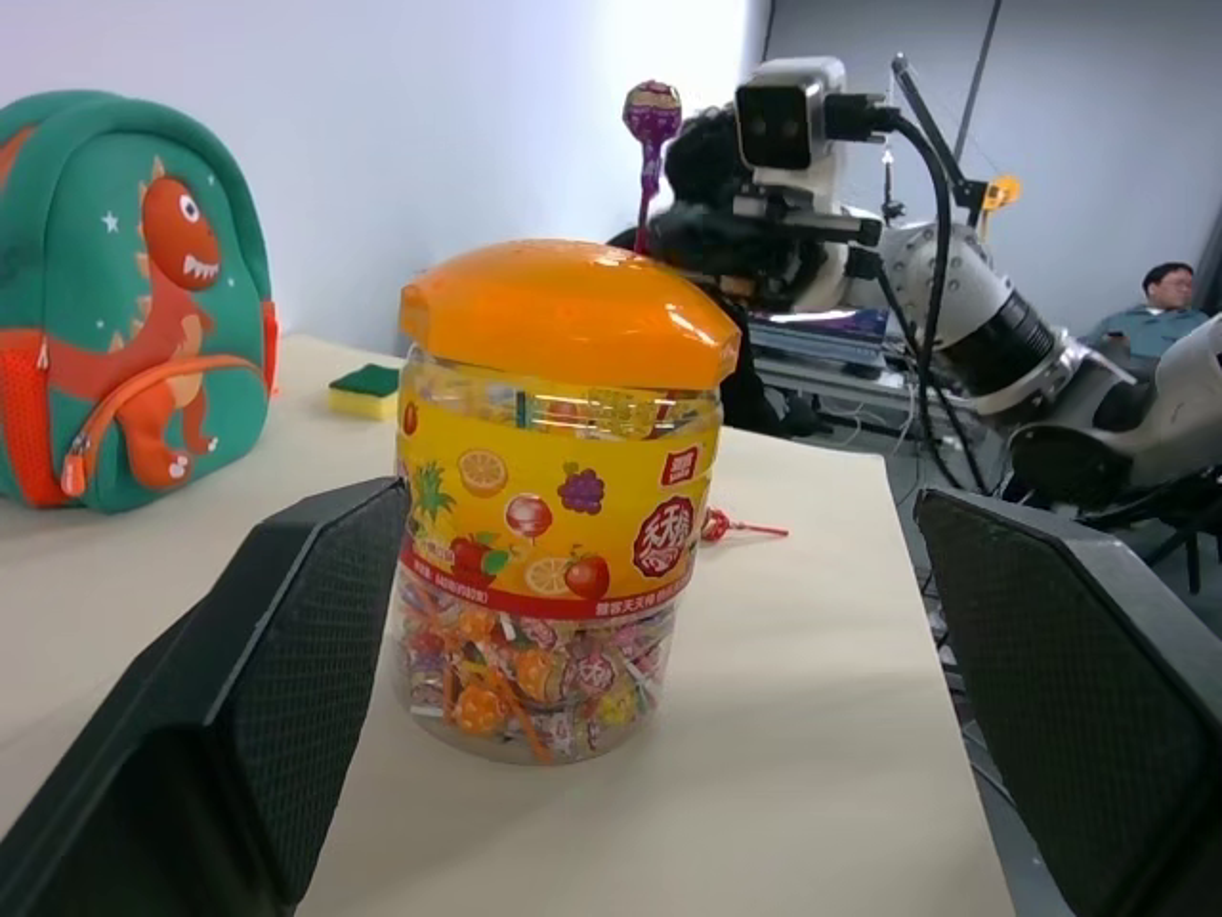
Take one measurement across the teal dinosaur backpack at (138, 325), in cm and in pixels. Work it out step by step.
True span ≈ 24.8 cm
Edge pixels: (138, 102), (138, 505)
Apparent span = 505 − 102 = 403 px
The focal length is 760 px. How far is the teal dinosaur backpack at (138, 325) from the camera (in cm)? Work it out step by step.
Distance = focal length × true span ÷ apparent span = 760 × 24.8 ÷ 403 = 46.8 cm
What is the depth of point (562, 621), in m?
0.286
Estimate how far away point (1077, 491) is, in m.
0.417
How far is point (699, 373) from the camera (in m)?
0.266
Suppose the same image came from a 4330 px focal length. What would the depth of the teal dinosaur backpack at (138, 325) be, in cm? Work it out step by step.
Distance = focal length × true span ÷ apparent span = 4330 × 24.8 ÷ 403 = 266.5 cm
